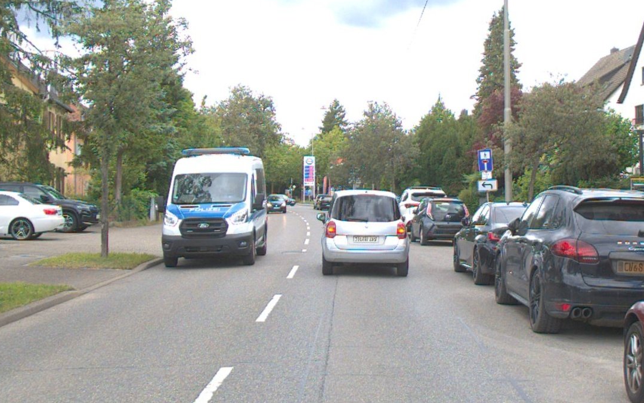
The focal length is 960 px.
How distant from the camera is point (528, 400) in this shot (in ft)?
23.9

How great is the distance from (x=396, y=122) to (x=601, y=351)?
58.0 m

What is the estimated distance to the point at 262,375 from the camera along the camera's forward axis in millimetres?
8239

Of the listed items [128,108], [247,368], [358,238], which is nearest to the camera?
[247,368]

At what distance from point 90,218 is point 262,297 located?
22.1 meters

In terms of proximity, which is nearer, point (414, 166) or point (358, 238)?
point (358, 238)

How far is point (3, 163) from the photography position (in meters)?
42.6

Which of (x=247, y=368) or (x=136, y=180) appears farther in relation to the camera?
(x=136, y=180)

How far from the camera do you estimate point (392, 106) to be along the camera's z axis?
253 feet

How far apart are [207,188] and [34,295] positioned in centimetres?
928

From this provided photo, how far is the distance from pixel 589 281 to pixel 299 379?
386 centimetres

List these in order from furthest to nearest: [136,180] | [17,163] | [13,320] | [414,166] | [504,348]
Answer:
[414,166]
[136,180]
[17,163]
[13,320]
[504,348]

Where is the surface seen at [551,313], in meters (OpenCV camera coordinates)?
(2.60, 1.21, 10.76)

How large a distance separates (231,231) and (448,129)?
5035 centimetres

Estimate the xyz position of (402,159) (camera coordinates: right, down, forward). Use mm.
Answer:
(5558, -2754, 66543)

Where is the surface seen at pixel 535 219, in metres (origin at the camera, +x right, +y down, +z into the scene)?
(2.76, 0.22, 12.32)

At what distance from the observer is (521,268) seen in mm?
12602

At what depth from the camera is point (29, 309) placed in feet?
43.3

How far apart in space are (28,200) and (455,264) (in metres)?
14.3

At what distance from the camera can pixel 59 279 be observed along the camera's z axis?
718 inches

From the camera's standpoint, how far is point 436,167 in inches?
2618

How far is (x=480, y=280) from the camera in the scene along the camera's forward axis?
16.9 metres

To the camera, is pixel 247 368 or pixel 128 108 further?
pixel 128 108
